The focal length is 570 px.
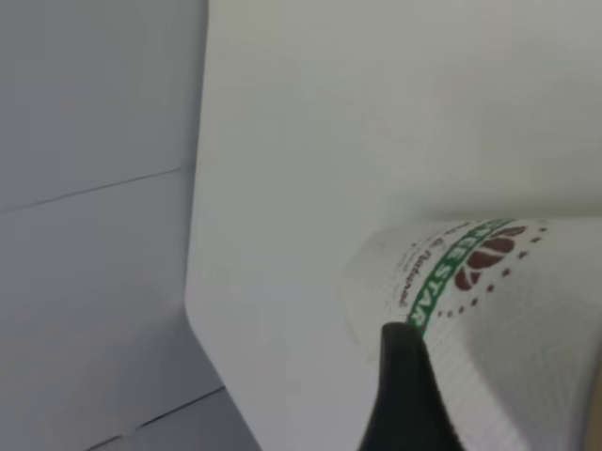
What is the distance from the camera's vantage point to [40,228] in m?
0.556

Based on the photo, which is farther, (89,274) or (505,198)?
(89,274)

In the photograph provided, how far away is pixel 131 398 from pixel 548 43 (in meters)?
0.684

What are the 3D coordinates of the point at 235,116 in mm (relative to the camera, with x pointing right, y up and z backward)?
(-52, 83, -414)

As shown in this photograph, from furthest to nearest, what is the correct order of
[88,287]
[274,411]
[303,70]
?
[88,287]
[274,411]
[303,70]

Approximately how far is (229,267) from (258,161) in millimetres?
126

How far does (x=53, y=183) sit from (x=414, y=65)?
1.295ft

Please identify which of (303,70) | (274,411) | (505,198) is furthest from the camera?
(274,411)

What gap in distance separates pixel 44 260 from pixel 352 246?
376 millimetres

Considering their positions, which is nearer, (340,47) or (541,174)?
(541,174)

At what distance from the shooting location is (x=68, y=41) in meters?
0.472

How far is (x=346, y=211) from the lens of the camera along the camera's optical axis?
33.0cm

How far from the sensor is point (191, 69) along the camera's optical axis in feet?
1.746

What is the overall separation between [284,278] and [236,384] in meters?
0.185

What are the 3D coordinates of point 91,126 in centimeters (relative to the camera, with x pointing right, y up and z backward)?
(-19.3, 9.5, -52.1)

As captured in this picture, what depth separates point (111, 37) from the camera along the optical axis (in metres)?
0.487

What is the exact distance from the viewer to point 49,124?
50.2cm

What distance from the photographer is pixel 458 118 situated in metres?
0.246

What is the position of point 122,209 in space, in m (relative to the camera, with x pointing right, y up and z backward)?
(-0.187, 0.023, -0.586)

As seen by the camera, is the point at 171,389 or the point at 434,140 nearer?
the point at 434,140

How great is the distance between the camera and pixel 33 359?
0.639 metres

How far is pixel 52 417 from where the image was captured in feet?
2.297

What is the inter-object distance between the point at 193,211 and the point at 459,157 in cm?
36.6
